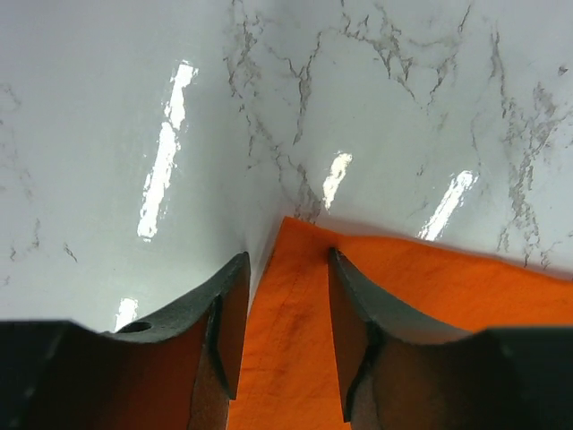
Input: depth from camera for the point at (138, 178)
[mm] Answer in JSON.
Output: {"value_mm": 131}
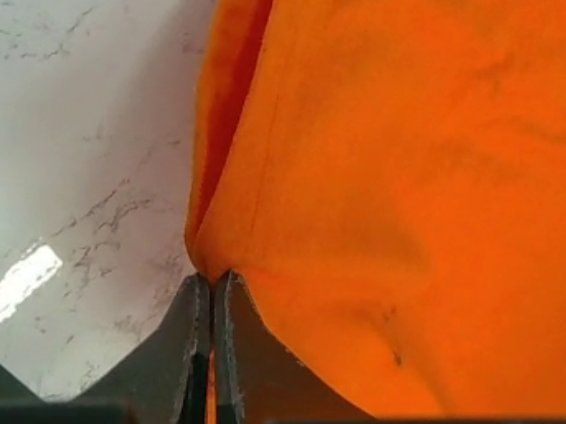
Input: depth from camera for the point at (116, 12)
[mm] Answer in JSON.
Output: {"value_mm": 259}
